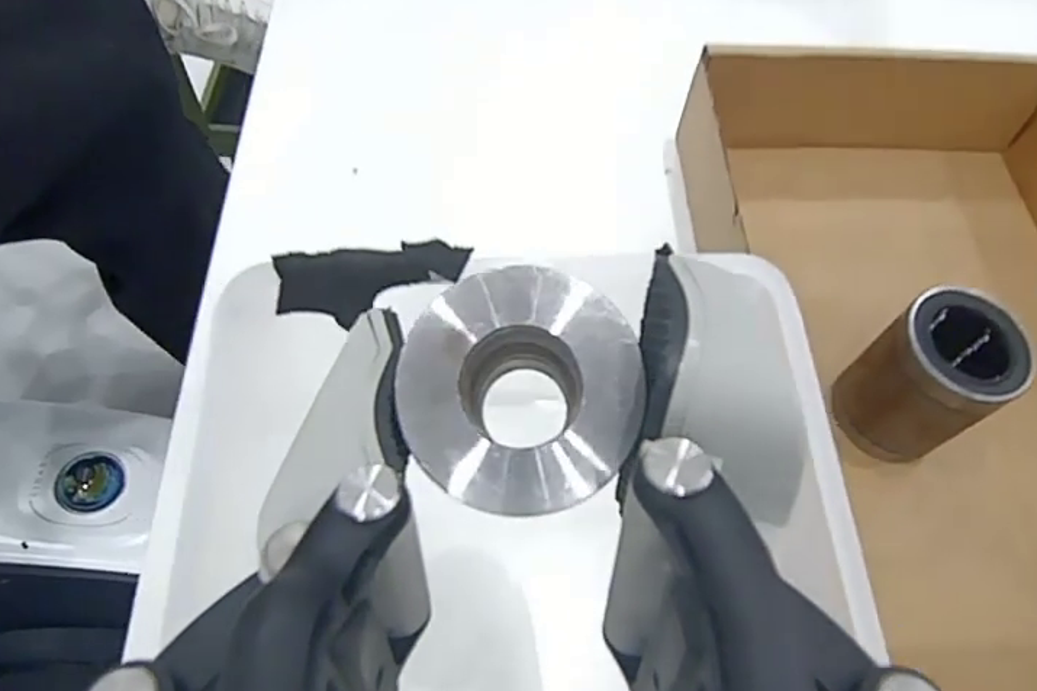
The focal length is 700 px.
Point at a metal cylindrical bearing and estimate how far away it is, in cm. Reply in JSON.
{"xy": [908, 388], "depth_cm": 26.8}
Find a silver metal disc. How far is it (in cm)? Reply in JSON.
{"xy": [599, 372], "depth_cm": 11.3}
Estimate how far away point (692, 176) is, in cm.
36.0
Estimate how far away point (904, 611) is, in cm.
27.4
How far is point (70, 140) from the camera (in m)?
0.424
